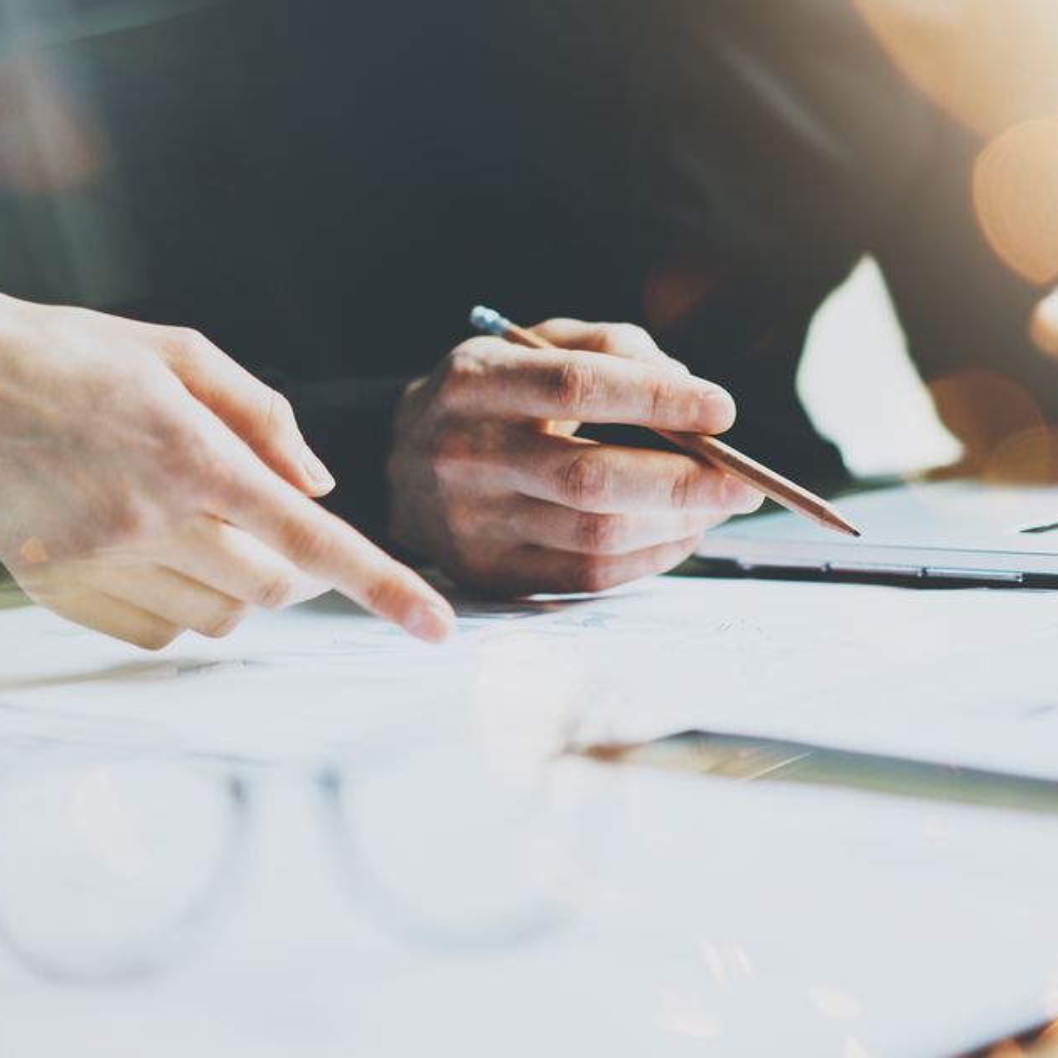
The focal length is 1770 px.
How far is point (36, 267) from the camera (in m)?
0.84
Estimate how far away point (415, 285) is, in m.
0.90
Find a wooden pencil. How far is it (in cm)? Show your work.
Location: (694, 440)
Endpoints: (472, 310), (856, 536)
Size in pixels = √((856 − 472)² + (536 − 310)²) = 446 px
Physical size ≈ 15.4 cm
Distance from the camera = focal length × physical size / size in pixels = 1770 × 15.4 / 446 = 61.1 cm
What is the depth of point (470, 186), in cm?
90.7
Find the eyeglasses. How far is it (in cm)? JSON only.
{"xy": [197, 814], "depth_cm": 40.6}
